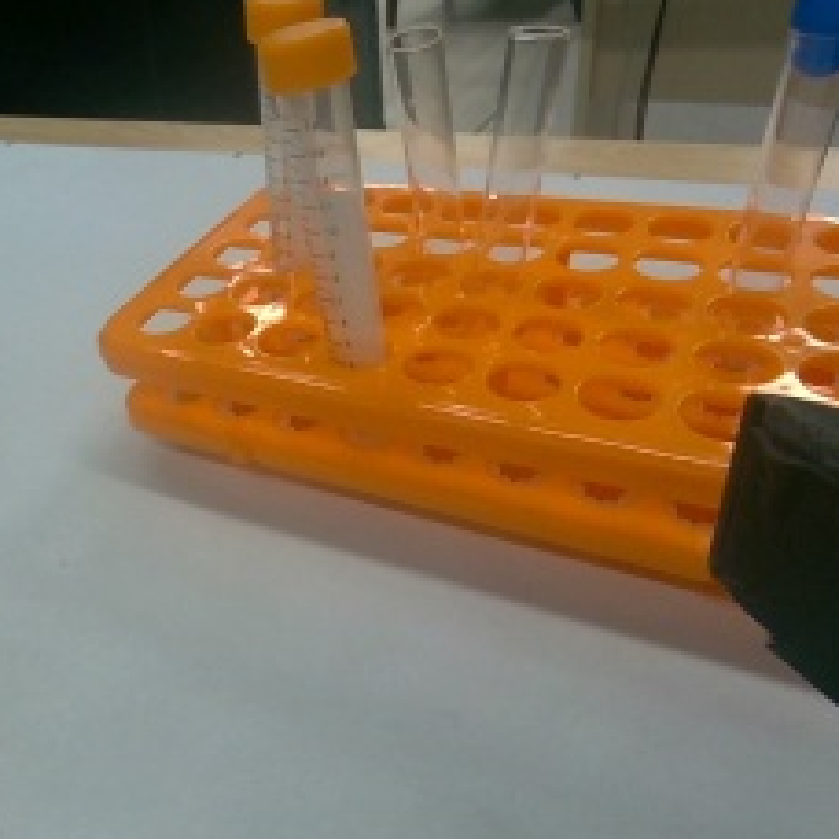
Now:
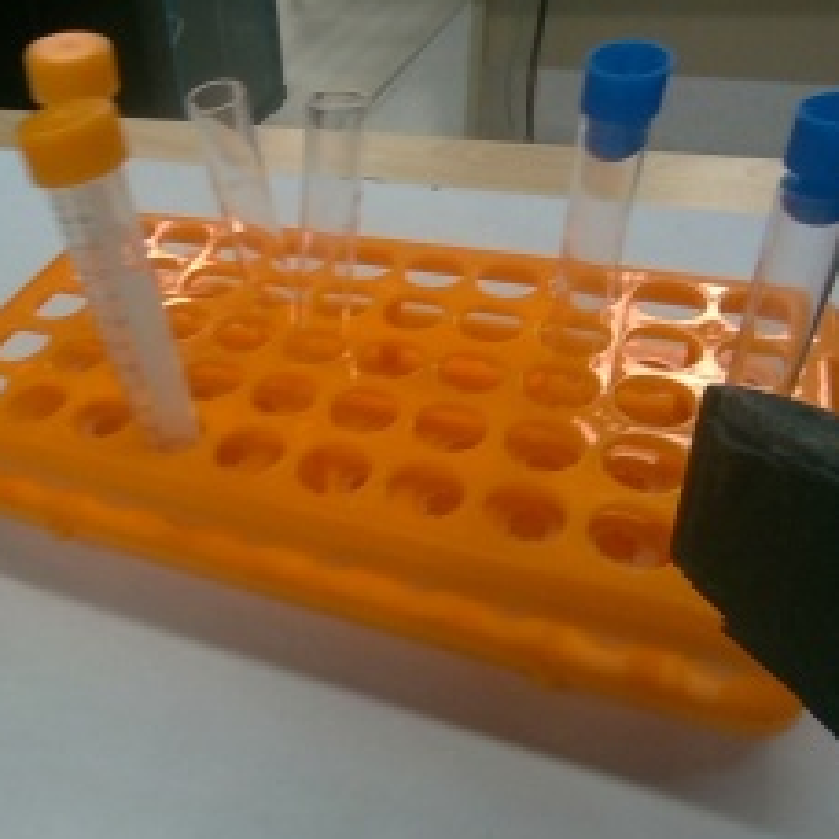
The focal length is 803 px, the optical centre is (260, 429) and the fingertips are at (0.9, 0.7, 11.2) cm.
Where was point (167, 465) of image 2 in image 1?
[355, 380]
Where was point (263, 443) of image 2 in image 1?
[450, 361]
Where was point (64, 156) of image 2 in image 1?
[296, 61]
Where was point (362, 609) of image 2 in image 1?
[544, 522]
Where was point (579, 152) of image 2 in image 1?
[786, 70]
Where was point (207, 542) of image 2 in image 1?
[386, 464]
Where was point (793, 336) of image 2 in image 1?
out of view
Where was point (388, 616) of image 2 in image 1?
[571, 529]
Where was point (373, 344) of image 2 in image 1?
[551, 281]
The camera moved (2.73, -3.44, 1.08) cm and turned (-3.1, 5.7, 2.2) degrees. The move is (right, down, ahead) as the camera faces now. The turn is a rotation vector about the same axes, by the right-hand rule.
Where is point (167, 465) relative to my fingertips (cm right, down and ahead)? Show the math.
Match in image 1: (355, 380)
Lens distortion: small
Corrected for the turn = (355, 380) rotated by (3.1, -5.7, -2.2) degrees = (272, 335)
Parallax in y = 335 - 465 = -130 px
Pixels from centre = 335 - 429 = -94 px
Depth = (focal length * move down - pixels from centre * move ahead) / parallax = (803 * (-3.44) - (-94) * 1.08) / (-130) = (-2762.32 - (-101.52)) / (-130) = -2660.8 / (-130) = 20.5 cm
Right of the camera = (x - centre x) * depth / focal length = (167 - 260) * 20.5 / 803 = -2.4 cm
Down from the camera = (y - centre y) * depth / focal length = (465 - 429) * 20.5 / 803 = 0.9 cm
Offset = (right, down, depth) - fingertips = (-2.4, 0.9, 20.5) - (0.9, 0.7, 11.2) = (-3.3, 0.2, 9.3) cm
Would closing now pinch that exact spot? no
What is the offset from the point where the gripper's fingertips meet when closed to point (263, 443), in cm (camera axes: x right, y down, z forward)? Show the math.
Match in image 1: (450, 361)
Lens distortion: small
Corrected for the turn = (450, 361) rotated by (3.1, -5.7, -2.2) degrees = (365, 313)
Parallax in y = 313 - 443 = -130 px
Pixels from centre = 313 - 429 = -116 px
Depth = (focal length * move down - pixels from centre * move ahead) / parallax = (803 * (-3.44) - (-116) * 1.08) / (-130) = (-2762.32 - (-125.28)) / (-130) = -2637.04 / (-130) = 20.3 cm
Right of the camera = (x - centre x) * depth / focal length = (263 - 260) * 20.3 / 803 = 0.1 cm
Down from the camera = (y - centre y) * depth / focal length = (443 - 429) * 20.3 / 803 = 0.4 cm
Offset = (right, down, depth) - fingertips = (0.1, 0.4, 20.3) - (0.9, 0.7, 11.2) = (-0.8, -0.3, 9.1) cm
Would closing now pinch that exact spot? no
